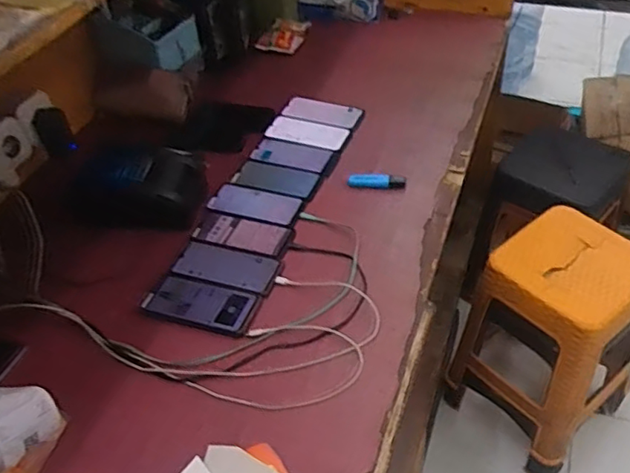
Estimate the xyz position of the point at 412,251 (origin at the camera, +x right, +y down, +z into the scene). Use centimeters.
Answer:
(16.4, 2.6, 96.5)

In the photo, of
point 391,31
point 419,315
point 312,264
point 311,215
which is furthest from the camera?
point 391,31

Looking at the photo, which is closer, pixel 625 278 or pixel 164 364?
pixel 164 364

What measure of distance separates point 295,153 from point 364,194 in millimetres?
202

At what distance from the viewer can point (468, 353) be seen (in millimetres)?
1441

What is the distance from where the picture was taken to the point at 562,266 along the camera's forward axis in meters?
1.234

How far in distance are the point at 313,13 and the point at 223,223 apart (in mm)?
808

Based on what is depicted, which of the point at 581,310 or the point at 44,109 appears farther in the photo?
the point at 44,109

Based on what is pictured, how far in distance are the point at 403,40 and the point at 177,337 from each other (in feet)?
3.427

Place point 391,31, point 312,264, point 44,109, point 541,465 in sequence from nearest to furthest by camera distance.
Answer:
1. point 312,264
2. point 44,109
3. point 541,465
4. point 391,31

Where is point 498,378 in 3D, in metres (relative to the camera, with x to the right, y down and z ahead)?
(0.452, 0.350, 1.390)

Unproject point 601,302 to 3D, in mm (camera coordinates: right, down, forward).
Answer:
(577, 133, 1127)

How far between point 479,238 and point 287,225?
3.086ft

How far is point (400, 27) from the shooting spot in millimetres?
1627

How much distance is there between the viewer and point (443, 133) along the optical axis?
47.72 inches

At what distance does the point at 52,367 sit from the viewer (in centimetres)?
86.5

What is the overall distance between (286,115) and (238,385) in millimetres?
679

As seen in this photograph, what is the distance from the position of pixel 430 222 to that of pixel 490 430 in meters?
0.828

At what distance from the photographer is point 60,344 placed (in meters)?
0.907

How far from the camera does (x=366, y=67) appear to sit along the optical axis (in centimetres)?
149.2

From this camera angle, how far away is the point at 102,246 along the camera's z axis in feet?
3.524

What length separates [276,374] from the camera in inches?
32.67

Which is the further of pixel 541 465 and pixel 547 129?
pixel 547 129
